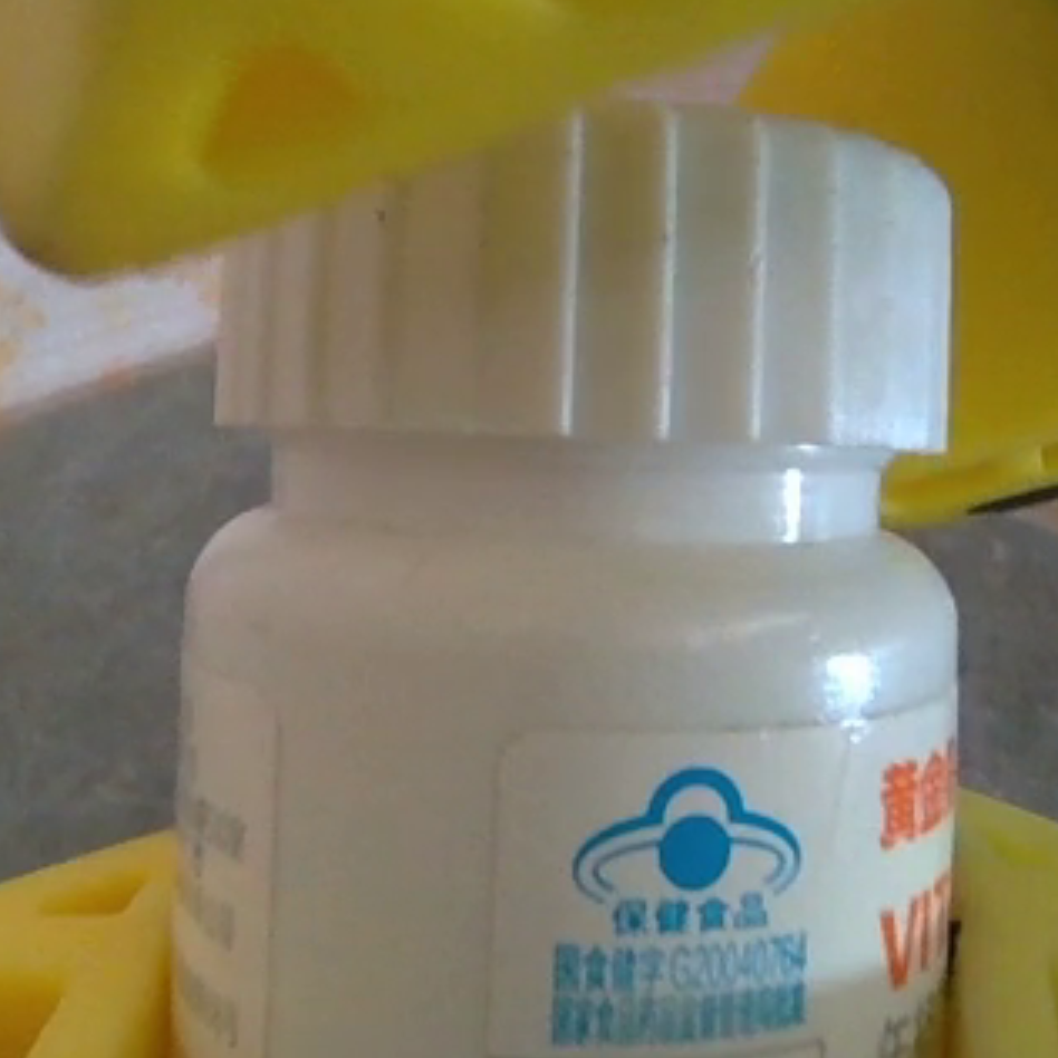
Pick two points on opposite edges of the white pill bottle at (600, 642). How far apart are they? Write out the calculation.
Real size ≈ 3.9 cm
Edges: (182, 642), (955, 642)
Apparent size = 955 - 182 = 773 px
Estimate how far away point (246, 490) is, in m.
0.570
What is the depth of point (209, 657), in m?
0.064
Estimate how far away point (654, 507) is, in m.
0.060
